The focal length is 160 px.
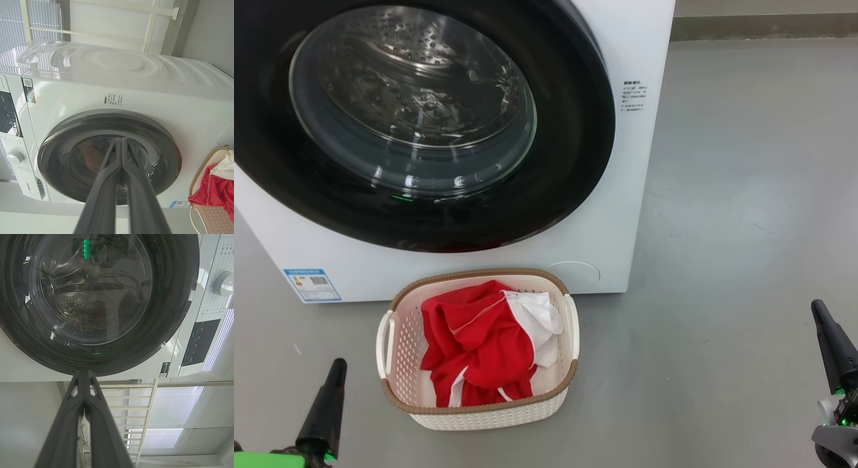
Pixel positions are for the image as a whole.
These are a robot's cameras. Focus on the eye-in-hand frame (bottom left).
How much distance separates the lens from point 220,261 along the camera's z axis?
1.269 ft

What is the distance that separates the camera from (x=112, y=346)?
0.489m

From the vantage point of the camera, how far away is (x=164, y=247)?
14.01 inches

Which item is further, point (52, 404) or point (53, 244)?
point (52, 404)

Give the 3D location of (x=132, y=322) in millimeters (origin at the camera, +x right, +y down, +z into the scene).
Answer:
(42, -81, 465)

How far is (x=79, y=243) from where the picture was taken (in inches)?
13.72

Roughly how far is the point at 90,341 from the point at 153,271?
24.6 centimetres

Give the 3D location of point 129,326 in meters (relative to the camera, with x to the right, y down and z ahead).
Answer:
(0.035, -0.069, 0.470)

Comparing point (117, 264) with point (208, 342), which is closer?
point (117, 264)

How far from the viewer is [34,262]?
355 millimetres

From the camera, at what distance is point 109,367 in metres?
0.492

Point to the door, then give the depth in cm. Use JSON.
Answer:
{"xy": [88, 357], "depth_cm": 49.8}

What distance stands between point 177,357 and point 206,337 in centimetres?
9.9

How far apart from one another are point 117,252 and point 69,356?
0.308m

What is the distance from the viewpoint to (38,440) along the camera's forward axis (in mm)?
1141

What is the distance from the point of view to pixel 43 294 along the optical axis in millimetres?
392

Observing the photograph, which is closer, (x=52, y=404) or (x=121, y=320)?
(x=121, y=320)

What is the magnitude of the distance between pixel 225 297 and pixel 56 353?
0.472 meters
